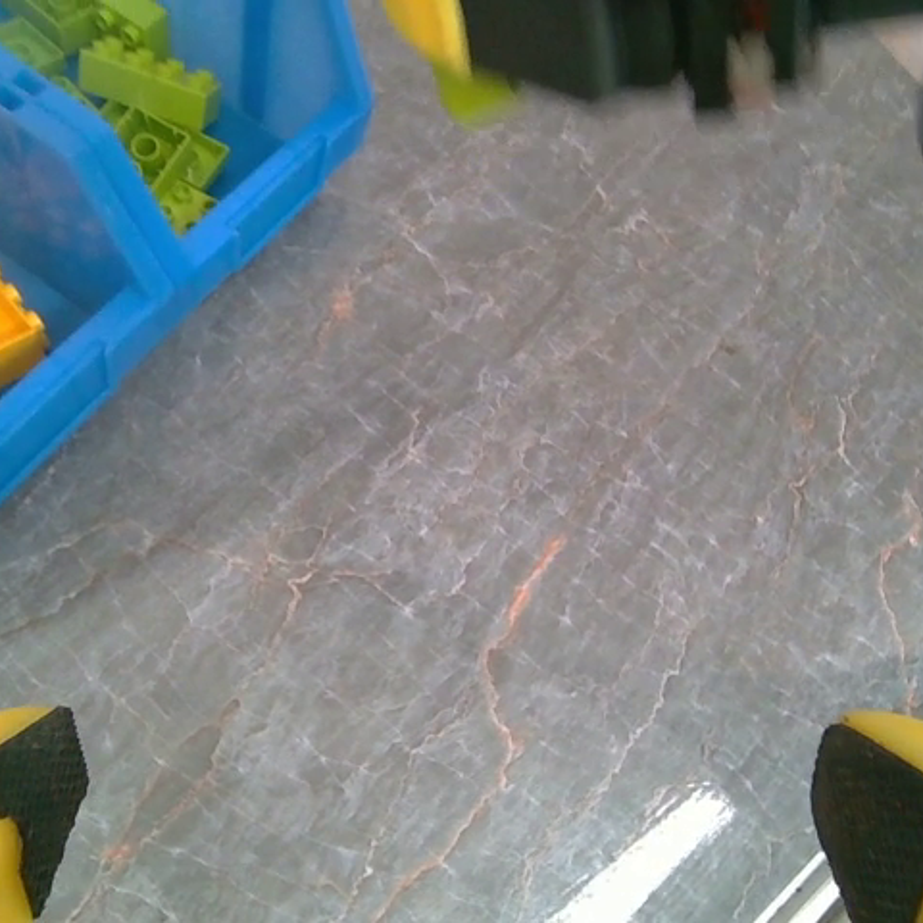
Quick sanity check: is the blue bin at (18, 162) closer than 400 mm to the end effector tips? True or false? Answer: true
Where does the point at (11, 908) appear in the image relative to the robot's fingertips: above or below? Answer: below
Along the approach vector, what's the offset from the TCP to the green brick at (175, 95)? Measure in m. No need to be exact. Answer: approx. 0.36 m
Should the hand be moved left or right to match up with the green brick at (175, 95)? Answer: left
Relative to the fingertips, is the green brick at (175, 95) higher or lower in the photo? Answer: higher
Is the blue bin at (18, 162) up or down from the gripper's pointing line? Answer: up
